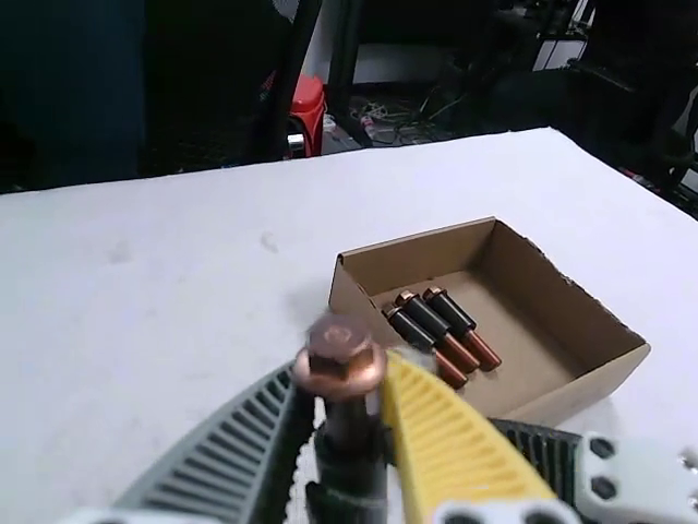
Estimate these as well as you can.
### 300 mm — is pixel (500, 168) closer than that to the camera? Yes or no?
No

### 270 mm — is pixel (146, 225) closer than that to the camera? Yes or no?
No

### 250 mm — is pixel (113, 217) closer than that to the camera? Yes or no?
No

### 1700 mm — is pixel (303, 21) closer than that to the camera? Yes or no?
Yes

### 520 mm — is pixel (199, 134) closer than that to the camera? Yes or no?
No

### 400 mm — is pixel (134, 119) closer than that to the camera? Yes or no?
No

